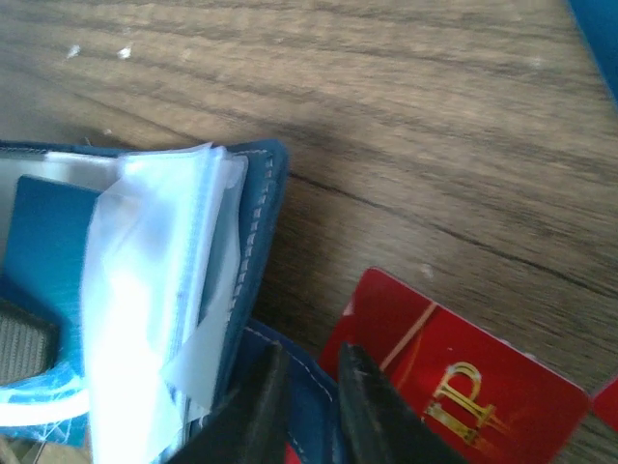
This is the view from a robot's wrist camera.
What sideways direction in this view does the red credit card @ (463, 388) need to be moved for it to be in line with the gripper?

Left

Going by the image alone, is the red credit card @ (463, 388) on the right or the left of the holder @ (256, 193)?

Right

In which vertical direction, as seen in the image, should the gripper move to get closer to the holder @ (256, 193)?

Up

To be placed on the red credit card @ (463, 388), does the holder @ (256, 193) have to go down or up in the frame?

Down

